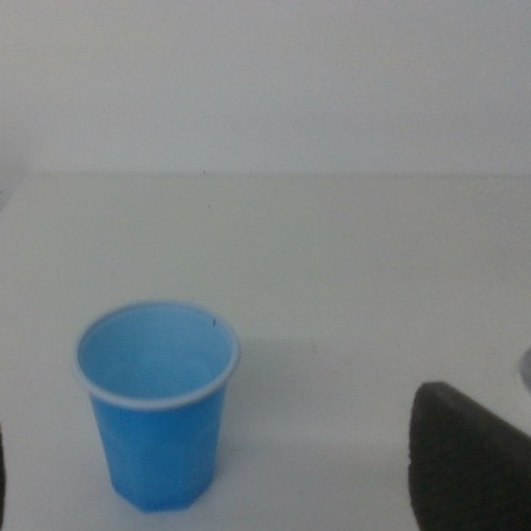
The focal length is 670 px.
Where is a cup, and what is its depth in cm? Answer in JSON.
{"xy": [157, 352], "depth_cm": 30.8}
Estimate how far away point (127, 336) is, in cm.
30.4
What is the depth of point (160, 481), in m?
0.29
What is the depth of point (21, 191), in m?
0.61
